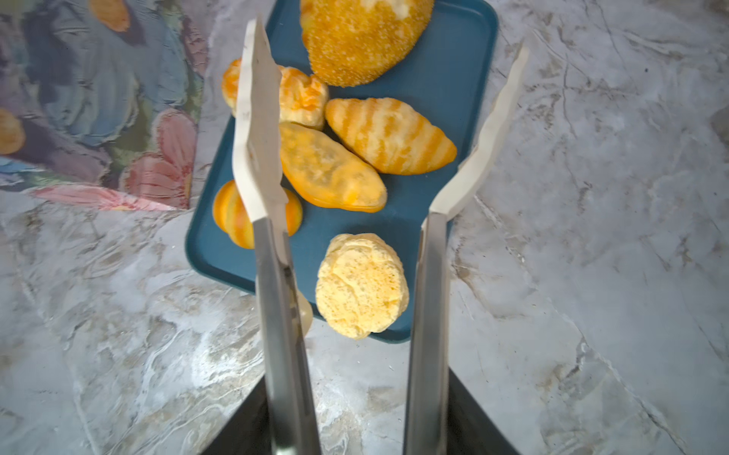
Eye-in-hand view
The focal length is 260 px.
How much does the striped roll at <388, 135> measure along its longest side? Answer in cm.
11.9 cm
Distance of the pale round bun at <361, 285> from the lens? Answer in cm.
21.8 cm
Distance, the oblong loaf at <331, 173> to the striped roll at <388, 135>? Answer in cm.
6.3 cm
